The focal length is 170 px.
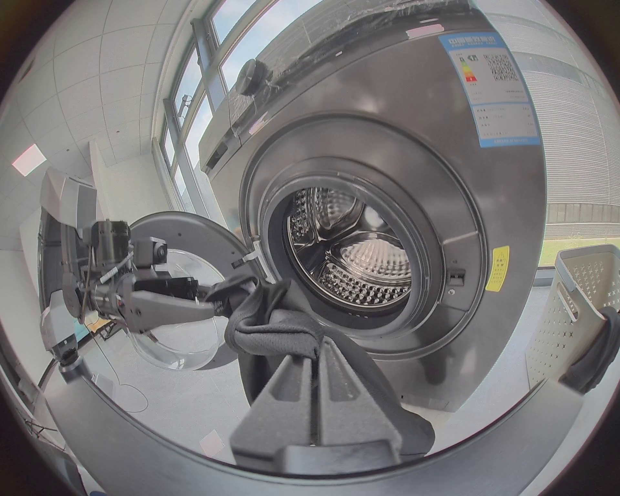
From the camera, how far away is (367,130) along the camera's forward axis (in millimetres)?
149

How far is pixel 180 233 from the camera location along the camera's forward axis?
32.0 cm

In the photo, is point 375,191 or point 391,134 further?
point 375,191

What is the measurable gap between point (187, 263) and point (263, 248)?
0.185m

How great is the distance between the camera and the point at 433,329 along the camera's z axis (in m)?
0.205

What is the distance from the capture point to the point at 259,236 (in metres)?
0.381

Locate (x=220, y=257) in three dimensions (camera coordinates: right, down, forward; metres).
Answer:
(-0.209, 0.022, 0.361)

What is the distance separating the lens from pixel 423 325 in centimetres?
21.4

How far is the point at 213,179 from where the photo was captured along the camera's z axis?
0.379 m

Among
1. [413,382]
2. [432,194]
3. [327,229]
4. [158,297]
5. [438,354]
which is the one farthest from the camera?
[327,229]

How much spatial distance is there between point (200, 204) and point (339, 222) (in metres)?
2.586

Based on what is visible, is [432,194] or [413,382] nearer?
[432,194]

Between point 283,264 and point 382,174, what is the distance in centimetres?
30.4

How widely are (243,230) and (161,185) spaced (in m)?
3.851

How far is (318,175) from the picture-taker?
0.213 metres

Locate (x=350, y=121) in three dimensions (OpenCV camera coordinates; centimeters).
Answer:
(4.3, -13.6, 15.3)

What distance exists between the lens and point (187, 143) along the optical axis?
74.04 inches

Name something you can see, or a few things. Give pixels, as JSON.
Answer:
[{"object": "basket", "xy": [581, 304]}]
